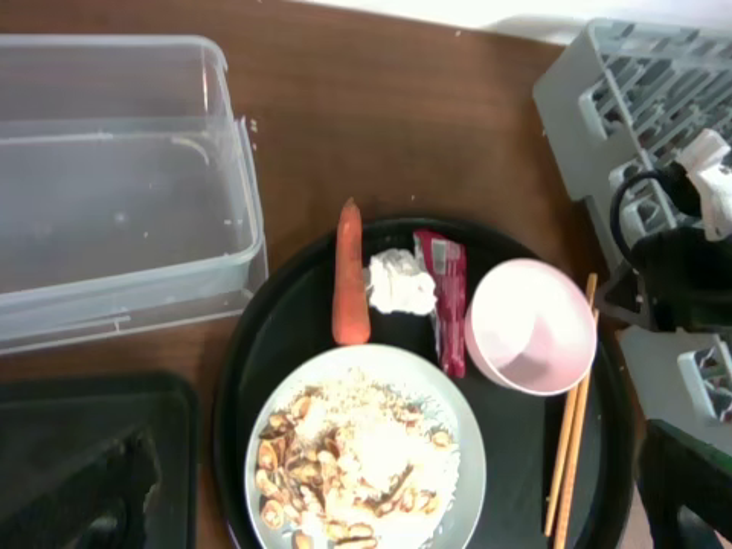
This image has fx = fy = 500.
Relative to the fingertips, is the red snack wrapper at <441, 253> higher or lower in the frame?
In the frame, the red snack wrapper at <441, 253> appears higher than the fingertips.

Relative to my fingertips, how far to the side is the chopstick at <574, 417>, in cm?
Best guess: 15.5 centimetres to the right.

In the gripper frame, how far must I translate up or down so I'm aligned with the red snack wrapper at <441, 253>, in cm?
Move the gripper 11.5 centimetres down.

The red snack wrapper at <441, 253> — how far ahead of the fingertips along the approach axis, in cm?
35.7 centimetres ahead.

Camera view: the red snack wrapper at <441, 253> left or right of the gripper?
Looks like right.

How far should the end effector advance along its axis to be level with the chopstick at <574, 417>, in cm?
Something like 27.1 centimetres.

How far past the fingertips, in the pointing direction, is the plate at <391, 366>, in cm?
Looks like 26.6 centimetres.

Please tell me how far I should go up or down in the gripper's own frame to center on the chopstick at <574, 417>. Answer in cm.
Go 23.5 centimetres down.

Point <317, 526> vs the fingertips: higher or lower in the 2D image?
In the 2D image, point <317, 526> appears lower than the fingertips.

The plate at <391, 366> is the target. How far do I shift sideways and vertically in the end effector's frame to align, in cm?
Go 0.8 centimetres to the left and 17.7 centimetres down.

